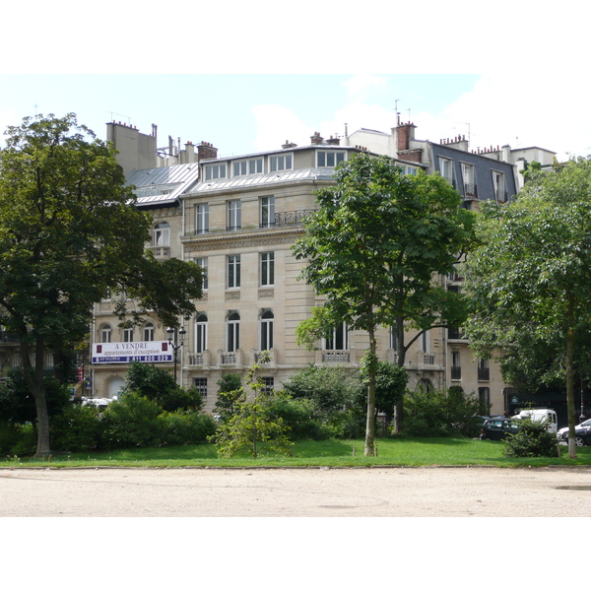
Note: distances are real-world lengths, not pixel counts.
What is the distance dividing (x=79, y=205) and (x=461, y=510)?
2114 cm

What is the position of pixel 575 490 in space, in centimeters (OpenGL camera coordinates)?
(542, -376, -1748)

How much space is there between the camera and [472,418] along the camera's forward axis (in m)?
42.4

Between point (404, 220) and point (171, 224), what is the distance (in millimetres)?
35801

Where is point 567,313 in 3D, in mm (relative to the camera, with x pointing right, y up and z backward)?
(7968, -533, -26469)

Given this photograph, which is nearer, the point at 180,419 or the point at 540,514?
the point at 540,514

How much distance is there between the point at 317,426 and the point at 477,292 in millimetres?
10602

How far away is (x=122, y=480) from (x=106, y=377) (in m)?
42.8

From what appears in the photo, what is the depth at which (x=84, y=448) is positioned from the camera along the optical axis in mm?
31219

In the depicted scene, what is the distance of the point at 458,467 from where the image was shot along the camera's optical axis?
23484 millimetres

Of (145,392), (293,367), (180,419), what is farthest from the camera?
(293,367)

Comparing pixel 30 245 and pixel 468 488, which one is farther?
pixel 30 245

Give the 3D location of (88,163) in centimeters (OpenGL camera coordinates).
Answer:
(-730, 466, -3184)

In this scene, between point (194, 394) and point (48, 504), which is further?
point (194, 394)

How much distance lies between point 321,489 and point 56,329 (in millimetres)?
14643

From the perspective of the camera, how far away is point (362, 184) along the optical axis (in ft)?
87.8

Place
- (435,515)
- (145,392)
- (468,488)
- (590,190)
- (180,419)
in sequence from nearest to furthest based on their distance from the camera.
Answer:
(435,515)
(468,488)
(590,190)
(180,419)
(145,392)

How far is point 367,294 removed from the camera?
2702 centimetres

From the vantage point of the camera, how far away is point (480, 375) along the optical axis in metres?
63.8

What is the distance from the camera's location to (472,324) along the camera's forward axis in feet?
113

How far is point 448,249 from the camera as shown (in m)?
37.1

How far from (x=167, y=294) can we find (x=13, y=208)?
6.85m

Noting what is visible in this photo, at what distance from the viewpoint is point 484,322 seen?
34.7 m
